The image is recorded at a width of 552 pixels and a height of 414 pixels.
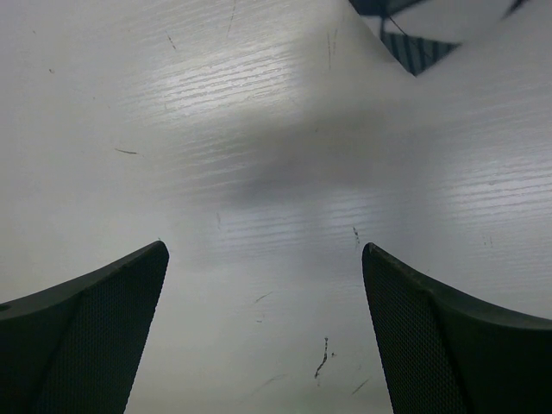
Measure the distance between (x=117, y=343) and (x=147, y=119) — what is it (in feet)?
0.43

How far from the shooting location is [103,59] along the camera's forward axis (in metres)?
0.18

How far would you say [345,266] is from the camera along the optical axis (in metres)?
0.21

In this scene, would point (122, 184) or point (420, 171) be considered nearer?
point (420, 171)

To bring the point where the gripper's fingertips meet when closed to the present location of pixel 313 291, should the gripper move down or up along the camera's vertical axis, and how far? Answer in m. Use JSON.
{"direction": "down", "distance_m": 0.037}

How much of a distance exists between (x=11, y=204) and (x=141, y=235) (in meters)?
0.09

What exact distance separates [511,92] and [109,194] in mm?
231

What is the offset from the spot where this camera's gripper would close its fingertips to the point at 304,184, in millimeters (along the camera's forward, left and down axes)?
(46, -23, -32)

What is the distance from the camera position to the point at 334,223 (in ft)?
0.67

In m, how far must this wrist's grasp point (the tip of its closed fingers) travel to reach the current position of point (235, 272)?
0.08

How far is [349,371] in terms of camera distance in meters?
0.25

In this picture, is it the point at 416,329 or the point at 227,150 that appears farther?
the point at 227,150

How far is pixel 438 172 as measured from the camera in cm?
18.5

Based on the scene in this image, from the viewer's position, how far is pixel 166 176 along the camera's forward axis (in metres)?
0.20

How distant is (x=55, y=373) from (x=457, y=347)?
88mm

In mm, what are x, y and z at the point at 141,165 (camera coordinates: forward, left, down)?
(203, 81, -27)

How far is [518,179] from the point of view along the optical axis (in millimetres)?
181

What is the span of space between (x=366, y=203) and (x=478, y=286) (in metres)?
0.09

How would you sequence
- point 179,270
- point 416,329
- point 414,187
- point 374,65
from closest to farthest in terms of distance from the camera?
1. point 416,329
2. point 374,65
3. point 414,187
4. point 179,270

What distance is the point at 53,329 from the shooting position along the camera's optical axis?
0.07 meters

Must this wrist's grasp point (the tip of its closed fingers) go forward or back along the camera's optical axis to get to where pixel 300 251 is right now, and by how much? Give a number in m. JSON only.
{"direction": "forward", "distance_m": 0.064}

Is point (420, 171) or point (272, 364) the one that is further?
point (272, 364)

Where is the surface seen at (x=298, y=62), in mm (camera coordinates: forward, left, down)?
(172, -12, -75)

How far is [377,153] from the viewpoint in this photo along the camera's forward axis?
184 mm

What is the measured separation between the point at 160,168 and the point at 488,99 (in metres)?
0.18

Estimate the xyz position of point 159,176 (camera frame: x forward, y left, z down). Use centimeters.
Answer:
(20.4, 7.1, -2.0)

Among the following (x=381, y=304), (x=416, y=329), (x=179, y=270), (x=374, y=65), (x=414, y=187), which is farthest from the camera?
(x=179, y=270)
